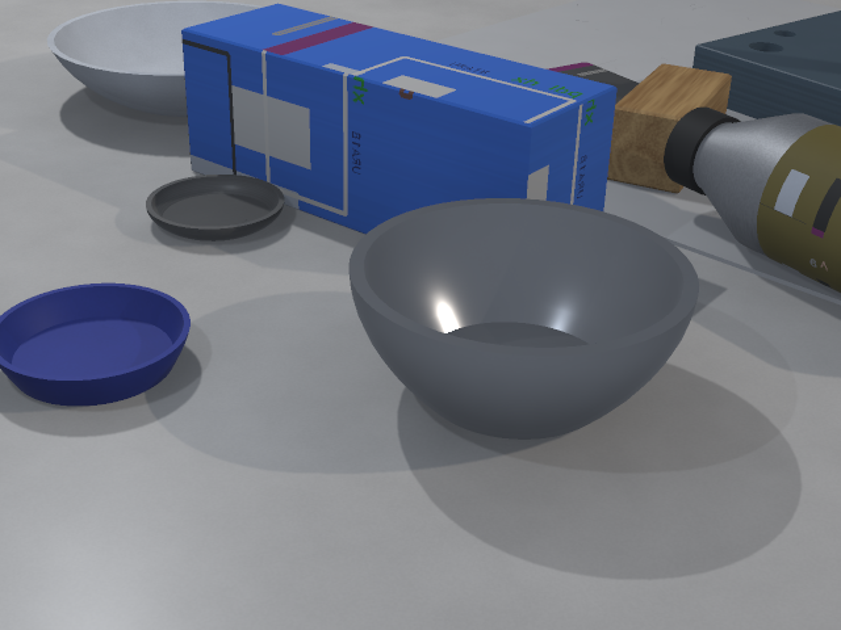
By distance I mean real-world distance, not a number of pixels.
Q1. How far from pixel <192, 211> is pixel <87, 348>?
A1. ~10.3 cm

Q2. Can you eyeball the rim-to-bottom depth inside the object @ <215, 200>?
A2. ~0.6 cm

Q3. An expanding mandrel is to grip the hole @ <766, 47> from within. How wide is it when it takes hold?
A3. ~1.6 cm

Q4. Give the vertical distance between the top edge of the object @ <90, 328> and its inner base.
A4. ~0.9 cm

